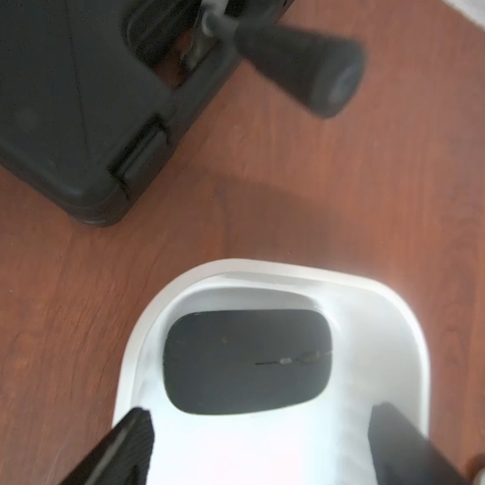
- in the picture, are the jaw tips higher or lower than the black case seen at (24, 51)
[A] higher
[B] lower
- B
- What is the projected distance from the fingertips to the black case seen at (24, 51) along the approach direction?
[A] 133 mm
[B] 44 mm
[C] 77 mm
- C
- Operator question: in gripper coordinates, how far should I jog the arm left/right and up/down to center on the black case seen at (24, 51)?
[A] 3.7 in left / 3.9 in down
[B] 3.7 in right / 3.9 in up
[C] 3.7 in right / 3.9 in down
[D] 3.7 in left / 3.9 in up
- D
